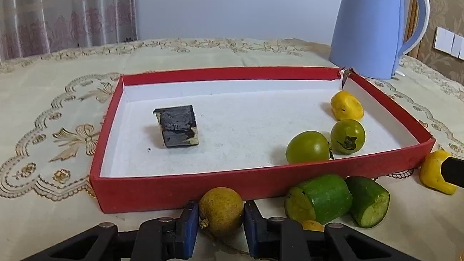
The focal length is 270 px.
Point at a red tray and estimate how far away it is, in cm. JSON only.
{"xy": [187, 190], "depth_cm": 16.7}
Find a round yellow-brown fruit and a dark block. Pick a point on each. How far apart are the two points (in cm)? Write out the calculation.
Round yellow-brown fruit: at (221, 213), depth ≈ 13.5 cm
Dark block: at (177, 130), depth ≈ 21.7 cm
Difference across the image ≈ 5.9 cm
Depth difference = 21.7 - 13.5 = 8.2 cm
Distance = √(difference across the image² + depth difference²) = √(5.9² + 8.2²) = 10.1 cm
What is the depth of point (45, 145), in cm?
23.5
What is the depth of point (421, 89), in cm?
43.6
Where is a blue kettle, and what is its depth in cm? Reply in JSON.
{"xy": [373, 22], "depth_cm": 41.4}
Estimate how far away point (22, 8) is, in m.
0.659
